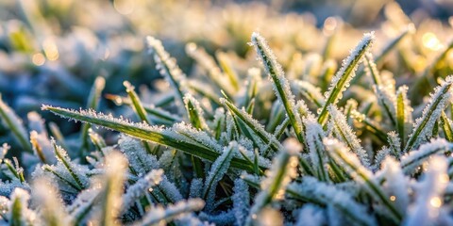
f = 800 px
<question>Not the length, the width: how wide is the curved grass blade near (148, 134)?</question>
<answer>Close to 0.4 centimetres.</answer>
<question>Can u tell how long the curved grass blade near (148, 134) is</question>
<answer>close to 6.8 centimetres</answer>
